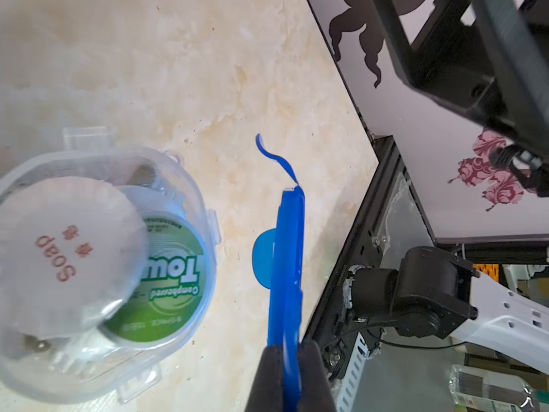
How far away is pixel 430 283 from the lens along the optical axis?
1.188 feet

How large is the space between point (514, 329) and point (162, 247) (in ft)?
1.251

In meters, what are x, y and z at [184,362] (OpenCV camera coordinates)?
(-0.075, 0.121, 0.284)

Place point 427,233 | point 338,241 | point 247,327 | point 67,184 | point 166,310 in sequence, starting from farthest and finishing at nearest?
point 427,233, point 338,241, point 247,327, point 166,310, point 67,184

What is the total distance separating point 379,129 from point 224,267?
47.6cm

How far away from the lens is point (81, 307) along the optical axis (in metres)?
0.102

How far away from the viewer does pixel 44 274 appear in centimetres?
9.8

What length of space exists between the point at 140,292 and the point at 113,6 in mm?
249

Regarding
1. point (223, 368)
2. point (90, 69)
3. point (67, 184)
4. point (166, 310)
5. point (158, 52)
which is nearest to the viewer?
point (67, 184)

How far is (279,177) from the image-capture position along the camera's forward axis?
392 mm

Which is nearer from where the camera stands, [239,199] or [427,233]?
[239,199]

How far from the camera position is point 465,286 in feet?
1.199

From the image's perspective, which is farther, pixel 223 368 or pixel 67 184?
pixel 223 368

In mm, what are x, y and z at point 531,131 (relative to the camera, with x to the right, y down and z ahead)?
(105, -29, 128)

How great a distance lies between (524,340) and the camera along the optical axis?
0.341m

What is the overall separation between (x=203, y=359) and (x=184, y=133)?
0.190 m

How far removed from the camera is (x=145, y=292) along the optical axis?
11.7 cm

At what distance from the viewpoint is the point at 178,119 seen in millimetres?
297

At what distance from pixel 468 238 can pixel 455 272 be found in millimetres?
419

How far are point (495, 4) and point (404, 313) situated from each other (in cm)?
32.7

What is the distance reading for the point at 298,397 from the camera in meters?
0.078

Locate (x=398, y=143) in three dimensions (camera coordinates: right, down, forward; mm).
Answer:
(258, -122, 658)

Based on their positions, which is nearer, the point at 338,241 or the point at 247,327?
the point at 247,327
